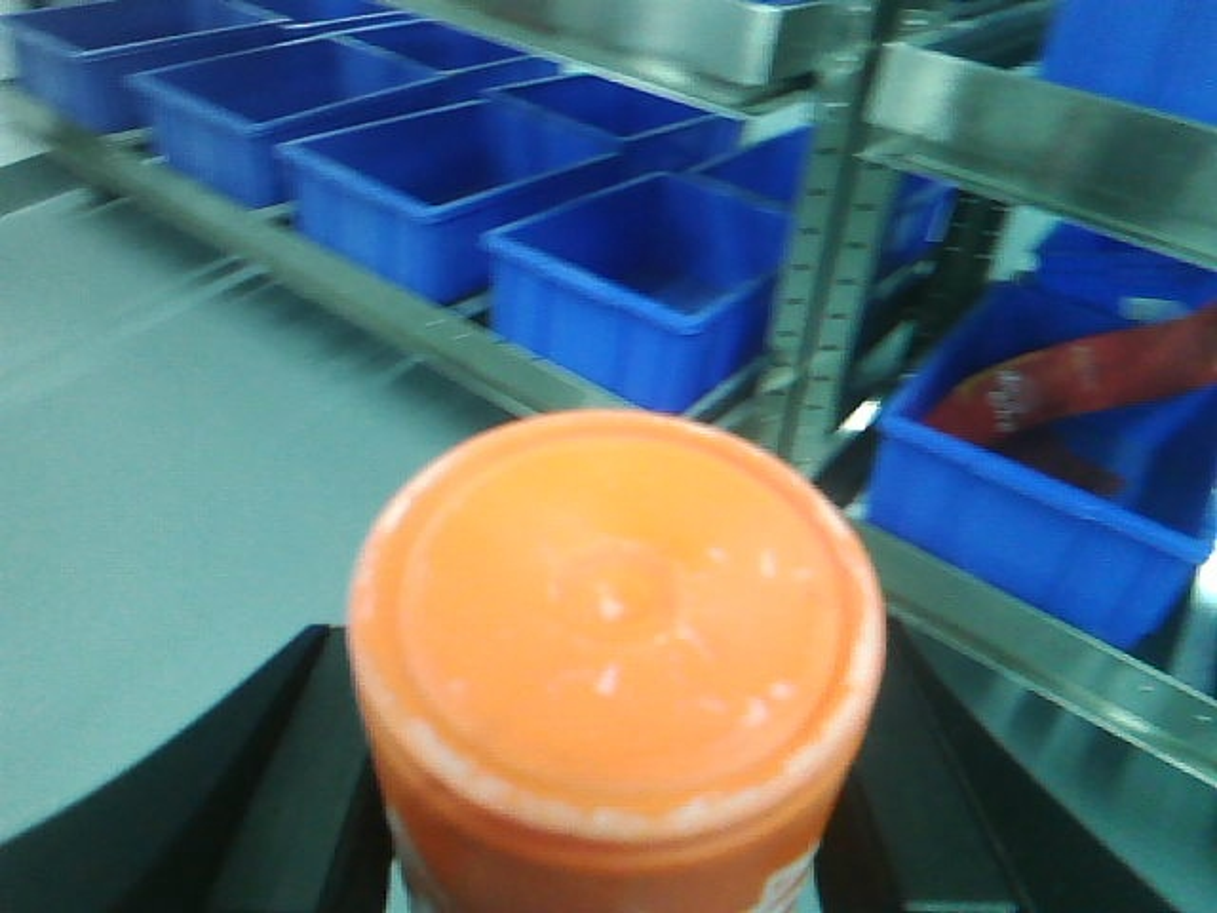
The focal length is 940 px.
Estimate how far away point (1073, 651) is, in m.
1.076
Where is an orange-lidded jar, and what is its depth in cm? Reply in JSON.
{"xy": [617, 628], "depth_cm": 8.9}
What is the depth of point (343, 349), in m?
1.863
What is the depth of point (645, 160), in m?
1.701
